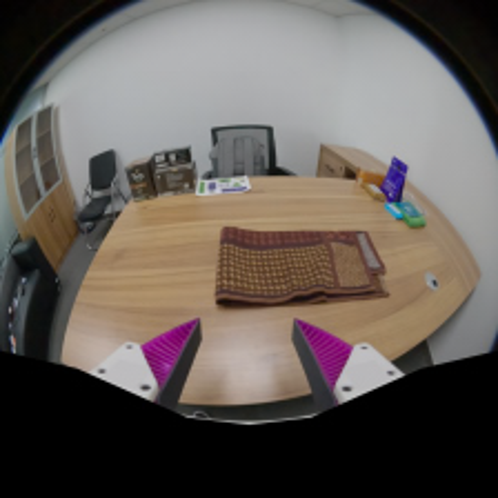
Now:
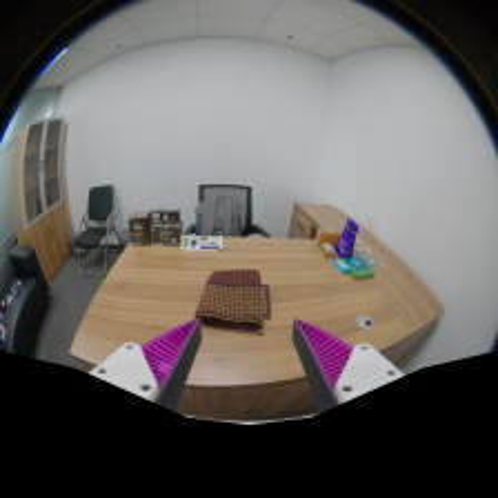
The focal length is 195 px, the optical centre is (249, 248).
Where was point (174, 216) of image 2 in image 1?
[184, 155]
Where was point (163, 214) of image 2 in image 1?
[169, 154]
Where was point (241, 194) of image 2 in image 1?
[261, 134]
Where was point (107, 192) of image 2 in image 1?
[109, 157]
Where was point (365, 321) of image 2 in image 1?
[432, 280]
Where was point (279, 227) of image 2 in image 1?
[305, 170]
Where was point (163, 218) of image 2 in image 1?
[169, 160]
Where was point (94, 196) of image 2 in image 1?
[95, 165]
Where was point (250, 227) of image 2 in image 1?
[275, 170]
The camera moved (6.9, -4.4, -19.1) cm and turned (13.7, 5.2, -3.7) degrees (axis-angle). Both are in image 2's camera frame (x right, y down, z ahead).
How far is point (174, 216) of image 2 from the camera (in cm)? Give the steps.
Match in image 1: (184, 155)
Lens distortion: too large to triangulate
Estimated depth ≈ 78.9 cm
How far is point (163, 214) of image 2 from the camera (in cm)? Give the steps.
Match in image 1: (169, 154)
Lens distortion: too large to triangulate
Estimated depth ≈ 77.0 cm
